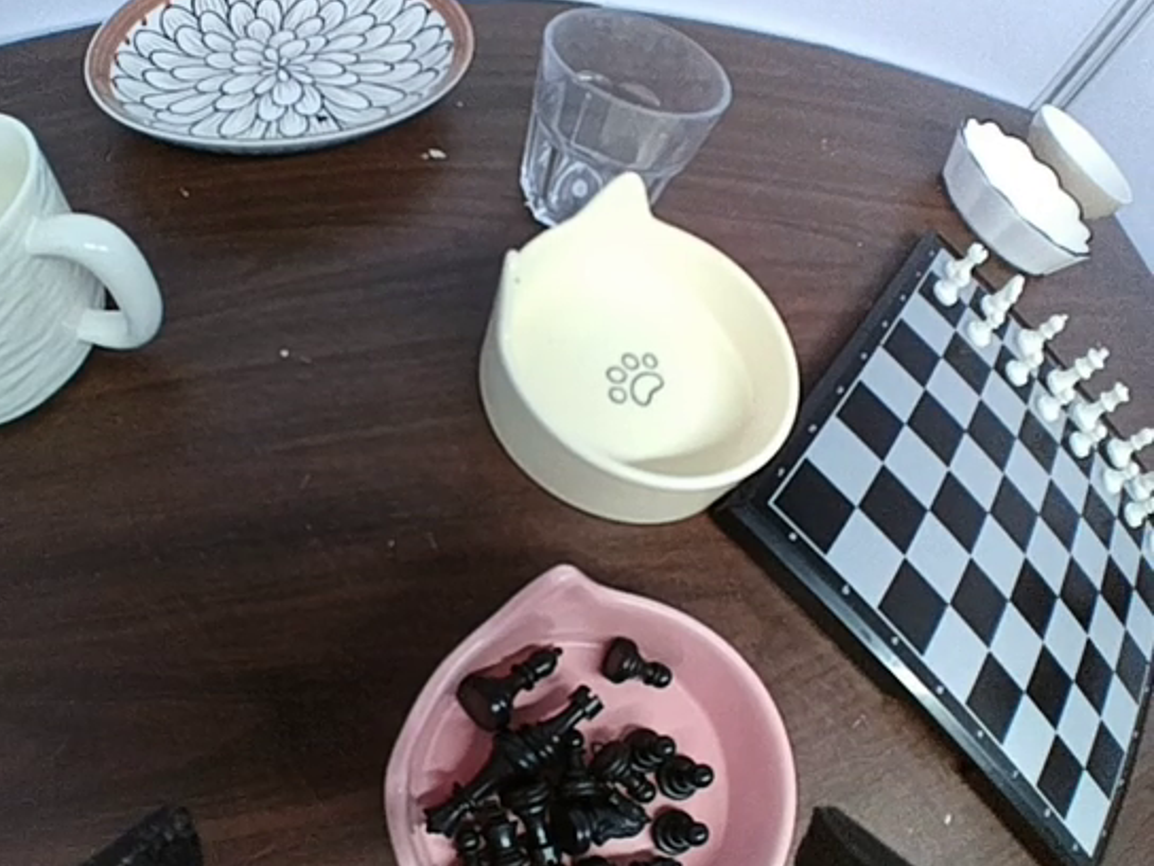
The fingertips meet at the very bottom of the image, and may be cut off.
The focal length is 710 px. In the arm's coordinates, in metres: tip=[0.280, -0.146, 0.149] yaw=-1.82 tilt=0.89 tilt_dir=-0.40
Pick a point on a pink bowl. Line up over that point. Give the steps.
Pink bowl: pixel (718, 709)
Spot straight below the gripper: (431, 833)
Offset right in the image ≈ 0.098 m
Offset up in the image ≈ 0.040 m
Image right, in the arm's axes = (cos(yaw), sin(yaw)) = (cos(-1.82), sin(-1.82)) = (-0.247, -0.969)
Image up, in the arm's axes = (-sin(yaw), cos(yaw)) = (0.969, -0.247)
Move = offset right × image right + offset up × image up = 0.098 × (-0.247, -0.969) + 0.040 × (0.969, -0.247) = (0.015, -0.105) m
New position = tip + move = (0.280, -0.146) + (0.015, -0.105) = (0.295, -0.251) m
Length of the move = √(0.015² + (-0.105)²) = 0.106 m
Lined up to begin with (within 0.02 m)? 0.106 ≥ 0.02, so no
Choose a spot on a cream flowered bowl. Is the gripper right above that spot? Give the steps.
Cream flowered bowl: pixel (251, 54)
Spot straight below the gripper: (431, 833)
Offset right in the image ≈ -0.123 m
Offset up in the image ≈ 0.375 m
Image right, in the arm's axes = (cos(yaw), sin(yaw)) = (cos(-1.82), sin(-1.82)) = (-0.247, -0.969)
Image up, in the arm's axes = (-sin(yaw), cos(yaw)) = (0.969, -0.247)
Move = offset right × image right + offset up × image up = -0.123 × (-0.247, -0.969) + 0.375 × (0.969, -0.247) = (0.394, 0.027) m
New position = tip + move = (0.280, -0.146) + (0.394, 0.027) = (0.674, -0.119) m
Length of the move = √(0.394² + 0.027²) = 0.395 m
Lined up (within 0.02 m)? 0.395 ≥ 0.02, so no
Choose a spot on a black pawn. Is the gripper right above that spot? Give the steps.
Black pawn: pixel (624, 663)
Spot straight below the gripper: (431, 833)
Offset right in the image ≈ 0.063 m
Offset up in the image ≈ 0.056 m
Image right, in the arm's axes = (cos(yaw), sin(yaw)) = (cos(-1.82), sin(-1.82)) = (-0.247, -0.969)
Image up, in the arm's axes = (-sin(yaw), cos(yaw)) = (0.969, -0.247)
Move = offset right × image right + offset up × image up = 0.063 × (-0.247, -0.969) + 0.056 × (0.969, -0.247) = (0.039, -0.075) m
New position = tip + move = (0.280, -0.146) + (0.039, -0.075) = (0.319, -0.221) m
Length of the move = √(0.039² + (-0.075)²) = 0.085 m
Lined up (within 0.02 m)? 0.085 ≥ 0.02, so no
